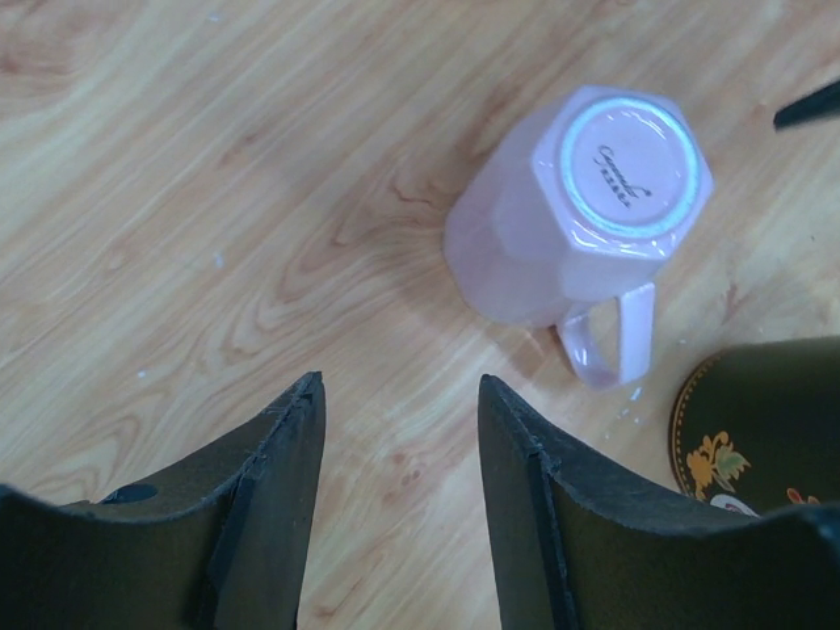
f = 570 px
left or right for the dark green mug located at (810, 423)
=> Right
How far forward along the gripper's pointing direction does the dark green mug located at (810, 423) sit relative to the gripper's fingertips?
=> Approximately 1.8 cm
